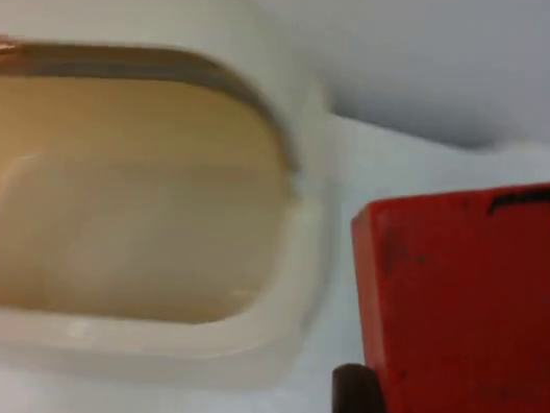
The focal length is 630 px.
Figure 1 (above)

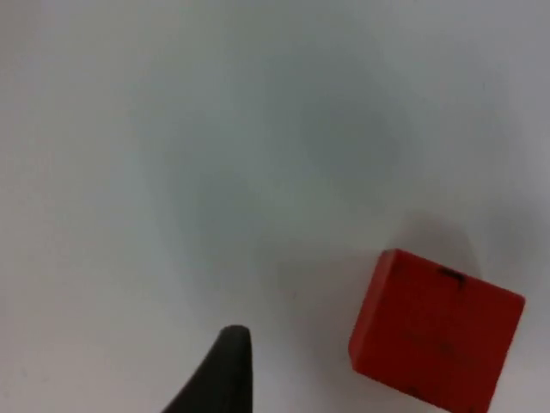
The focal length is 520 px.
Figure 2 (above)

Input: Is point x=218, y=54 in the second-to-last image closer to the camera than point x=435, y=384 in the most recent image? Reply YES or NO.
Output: NO
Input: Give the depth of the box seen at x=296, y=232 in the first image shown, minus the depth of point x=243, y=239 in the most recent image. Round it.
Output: 15 centimeters
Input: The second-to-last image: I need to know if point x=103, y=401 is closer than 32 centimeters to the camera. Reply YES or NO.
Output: NO
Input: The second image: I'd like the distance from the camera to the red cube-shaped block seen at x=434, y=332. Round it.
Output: 20 centimeters
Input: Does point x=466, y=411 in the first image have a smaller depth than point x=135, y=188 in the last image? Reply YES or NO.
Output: YES
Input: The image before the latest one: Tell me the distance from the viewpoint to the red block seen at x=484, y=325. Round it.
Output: 9 centimeters
